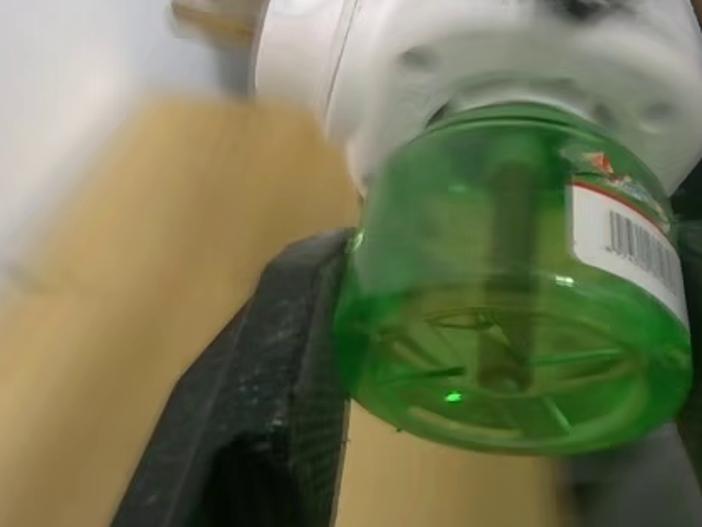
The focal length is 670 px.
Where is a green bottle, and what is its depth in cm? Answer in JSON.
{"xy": [502, 279], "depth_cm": 6.7}
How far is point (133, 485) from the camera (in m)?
0.06
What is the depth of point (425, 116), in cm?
10.1
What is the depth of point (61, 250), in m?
0.41
